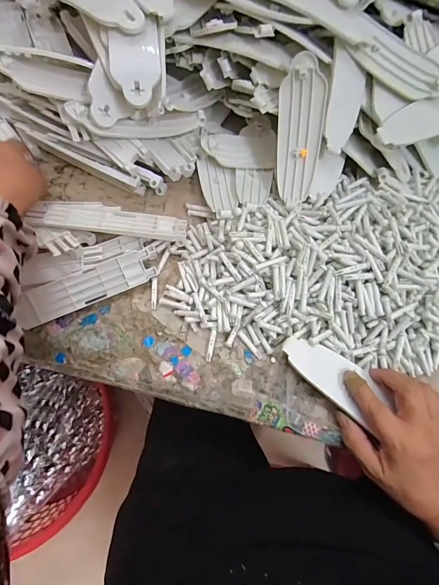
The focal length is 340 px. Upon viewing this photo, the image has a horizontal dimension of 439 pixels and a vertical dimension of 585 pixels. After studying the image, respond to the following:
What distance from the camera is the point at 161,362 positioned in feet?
1.229

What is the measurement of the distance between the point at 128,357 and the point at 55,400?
56.1 cm

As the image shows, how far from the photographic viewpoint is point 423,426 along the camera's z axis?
30.8 centimetres

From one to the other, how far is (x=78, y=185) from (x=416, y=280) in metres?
0.439

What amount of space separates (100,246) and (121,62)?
199 mm

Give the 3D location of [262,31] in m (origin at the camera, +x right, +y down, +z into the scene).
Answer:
(0.047, -0.288, 0.370)

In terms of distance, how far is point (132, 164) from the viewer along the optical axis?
1.343 ft

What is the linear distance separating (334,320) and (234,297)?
0.376 ft

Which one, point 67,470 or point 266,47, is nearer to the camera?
point 266,47

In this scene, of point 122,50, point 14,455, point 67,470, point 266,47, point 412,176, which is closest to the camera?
point 14,455

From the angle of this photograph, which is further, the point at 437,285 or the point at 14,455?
the point at 437,285

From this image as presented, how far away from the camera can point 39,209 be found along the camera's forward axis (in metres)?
0.410

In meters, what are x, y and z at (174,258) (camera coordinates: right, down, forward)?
(-0.057, -0.043, 0.423)

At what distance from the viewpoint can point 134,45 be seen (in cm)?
35.7

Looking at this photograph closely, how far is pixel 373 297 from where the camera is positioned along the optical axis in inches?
14.54

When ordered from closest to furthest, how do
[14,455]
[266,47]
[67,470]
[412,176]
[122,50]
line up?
[14,455], [122,50], [266,47], [412,176], [67,470]

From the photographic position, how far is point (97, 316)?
393mm

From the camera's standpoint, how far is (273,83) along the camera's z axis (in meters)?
0.407

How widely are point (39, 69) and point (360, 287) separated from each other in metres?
0.446

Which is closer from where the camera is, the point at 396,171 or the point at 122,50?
the point at 122,50

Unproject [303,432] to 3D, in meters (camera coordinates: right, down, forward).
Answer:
(0.089, 0.149, 0.357)

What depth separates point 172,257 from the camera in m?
0.422

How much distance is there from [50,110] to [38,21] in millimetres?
107
